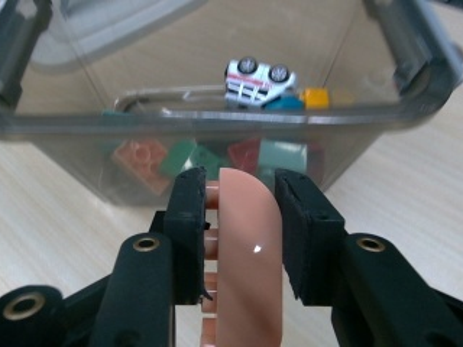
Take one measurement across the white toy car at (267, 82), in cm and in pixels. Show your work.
True size ≈ 5.8 cm
Edge pixels: (226, 82), (295, 82)
Size in pixels = 295 − 226 = 69 px
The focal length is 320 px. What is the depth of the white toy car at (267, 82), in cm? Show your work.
Depth = focal length × true size / size in pixels = 320 × 5.8 / 69 = 26.9 cm
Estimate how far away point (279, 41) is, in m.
0.35
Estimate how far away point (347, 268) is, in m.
0.07
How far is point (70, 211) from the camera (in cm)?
26.0
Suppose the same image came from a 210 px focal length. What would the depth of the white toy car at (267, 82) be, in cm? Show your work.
Depth = focal length × true size / size in pixels = 210 × 5.8 / 69 = 17.7 cm
